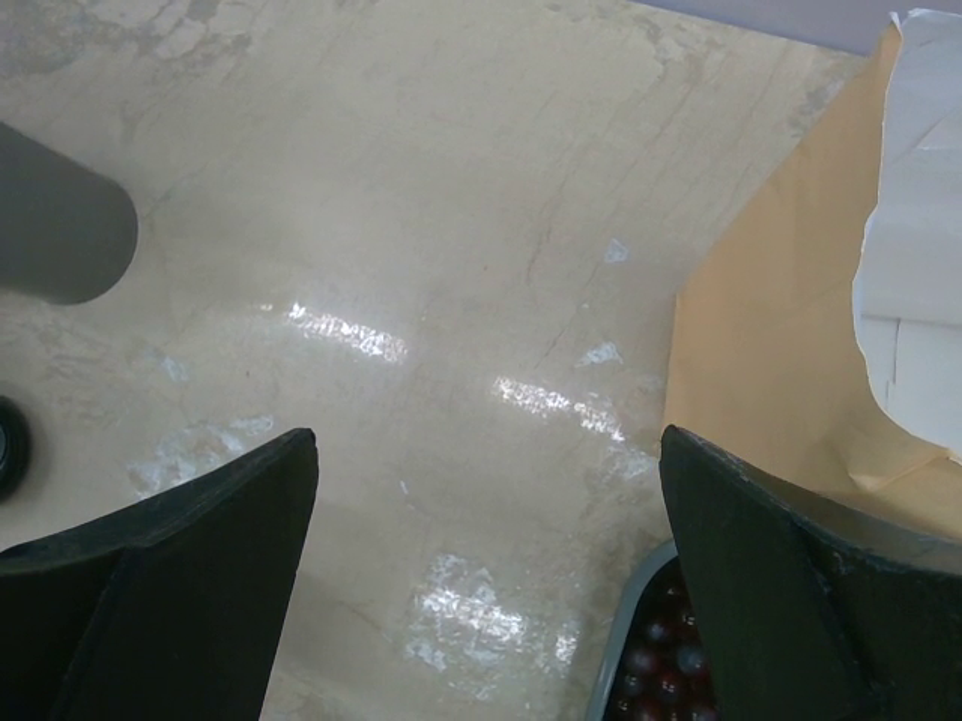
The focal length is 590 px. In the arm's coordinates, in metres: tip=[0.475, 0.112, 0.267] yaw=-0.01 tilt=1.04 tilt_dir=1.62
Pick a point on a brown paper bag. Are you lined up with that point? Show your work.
Brown paper bag: at (770, 382)
Spot straight below the gripper: (530, 454)
Error right in the image ≈ 0.088 m
Error up in the image ≈ 0.021 m
Image right, in the arm's axes = (cos(yaw), sin(yaw)) = (cos(-0.01), sin(-0.01)) = (1.000, -0.010)
Image up, in the arm's axes = (-sin(yaw), cos(yaw)) = (0.010, 1.000)
Move = error right · image right + error up · image up = 0.088 · (1.000, -0.010) + 0.021 · (0.010, 1.000) = (0.088, 0.020) m
Target = tip + move = (0.475, 0.112) + (0.088, 0.020) = (0.563, 0.132) m
Distance to move = √(0.088² + 0.020²) = 0.090 m
Lined up (within 0.02 m)? 0.090 ≥ 0.02, so no
